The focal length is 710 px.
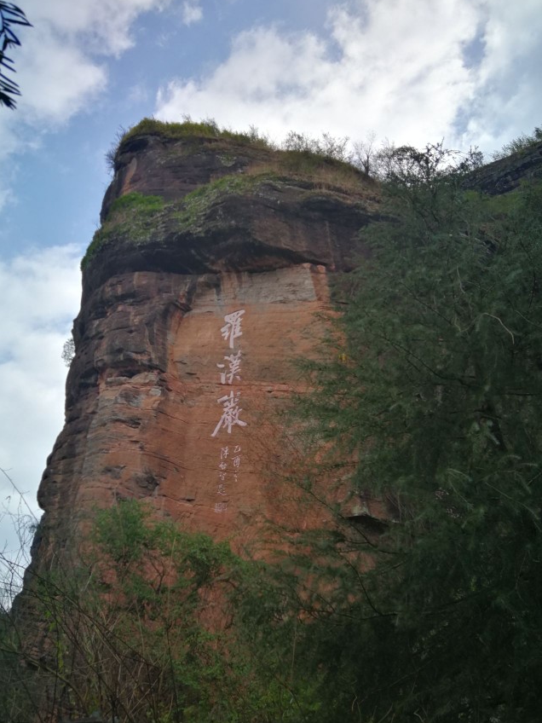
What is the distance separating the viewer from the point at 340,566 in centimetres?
505

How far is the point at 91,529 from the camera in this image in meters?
8.86

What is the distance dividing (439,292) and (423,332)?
0.66 m

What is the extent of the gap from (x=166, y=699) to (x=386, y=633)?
2.69 metres

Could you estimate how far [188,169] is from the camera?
1506 cm

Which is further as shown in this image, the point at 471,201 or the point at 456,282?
the point at 471,201

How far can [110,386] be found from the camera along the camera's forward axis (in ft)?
38.6

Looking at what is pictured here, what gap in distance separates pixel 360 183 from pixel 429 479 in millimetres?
11110

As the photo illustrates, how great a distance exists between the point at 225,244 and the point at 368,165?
15.8 feet

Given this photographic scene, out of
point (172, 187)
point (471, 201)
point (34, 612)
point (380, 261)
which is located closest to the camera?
point (34, 612)

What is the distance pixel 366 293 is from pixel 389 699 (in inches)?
177

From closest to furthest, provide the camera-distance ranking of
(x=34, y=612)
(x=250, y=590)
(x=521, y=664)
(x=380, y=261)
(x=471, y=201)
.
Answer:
(x=521, y=664) → (x=250, y=590) → (x=34, y=612) → (x=380, y=261) → (x=471, y=201)

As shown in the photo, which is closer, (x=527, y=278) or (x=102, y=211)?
(x=527, y=278)

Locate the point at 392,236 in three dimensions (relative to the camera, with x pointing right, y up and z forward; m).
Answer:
(1.84, 1.89, 10.76)

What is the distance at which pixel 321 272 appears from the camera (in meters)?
13.0

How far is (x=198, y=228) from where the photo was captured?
13.2 metres

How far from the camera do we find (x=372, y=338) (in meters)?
6.56

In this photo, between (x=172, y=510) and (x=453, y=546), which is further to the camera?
(x=172, y=510)

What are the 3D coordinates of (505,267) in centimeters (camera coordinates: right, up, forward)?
(199, 80, 602)

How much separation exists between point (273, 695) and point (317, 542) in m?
1.19

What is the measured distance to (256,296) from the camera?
12.8m

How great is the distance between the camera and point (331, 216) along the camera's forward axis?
13709 mm

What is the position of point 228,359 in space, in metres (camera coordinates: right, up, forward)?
(-0.72, 0.04, 12.03)
